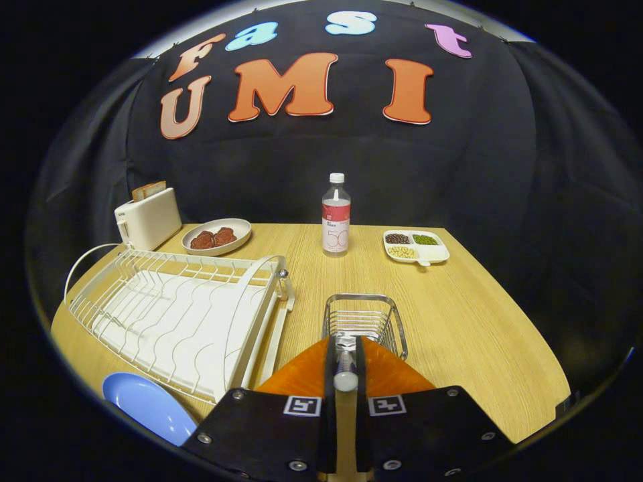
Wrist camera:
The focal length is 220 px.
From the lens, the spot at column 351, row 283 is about 36.9 centimeters away.
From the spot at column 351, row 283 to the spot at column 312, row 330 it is 13.0 centimeters.
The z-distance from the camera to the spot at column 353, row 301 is 32.3 centimeters.
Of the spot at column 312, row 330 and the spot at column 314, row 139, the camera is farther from the spot at column 314, row 139.
